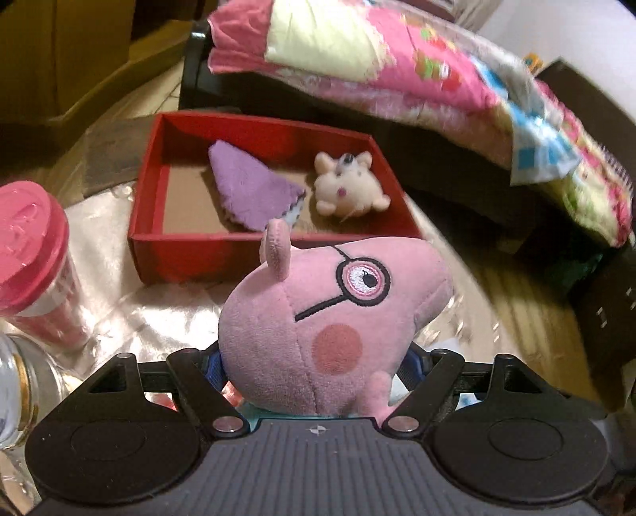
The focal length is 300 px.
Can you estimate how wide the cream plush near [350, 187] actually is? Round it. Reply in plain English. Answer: 3 inches, roughly.
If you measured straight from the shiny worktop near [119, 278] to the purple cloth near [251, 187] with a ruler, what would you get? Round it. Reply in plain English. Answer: My estimate is 7 inches.
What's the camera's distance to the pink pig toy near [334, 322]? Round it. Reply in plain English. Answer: The depth is 4 inches.
